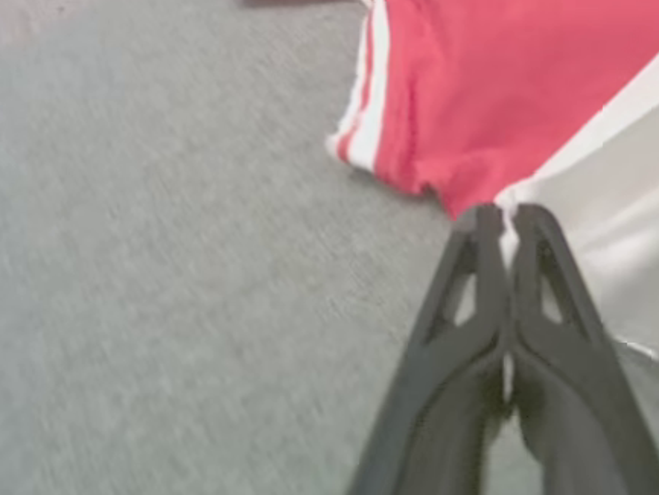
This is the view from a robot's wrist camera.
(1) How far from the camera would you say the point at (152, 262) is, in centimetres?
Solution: about 22.0 cm
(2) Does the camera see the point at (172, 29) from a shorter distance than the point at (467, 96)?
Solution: no
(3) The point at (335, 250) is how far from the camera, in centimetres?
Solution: about 20.3 cm
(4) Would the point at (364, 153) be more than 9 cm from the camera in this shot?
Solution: yes
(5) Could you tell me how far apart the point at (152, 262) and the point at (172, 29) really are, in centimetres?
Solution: about 12.4 cm
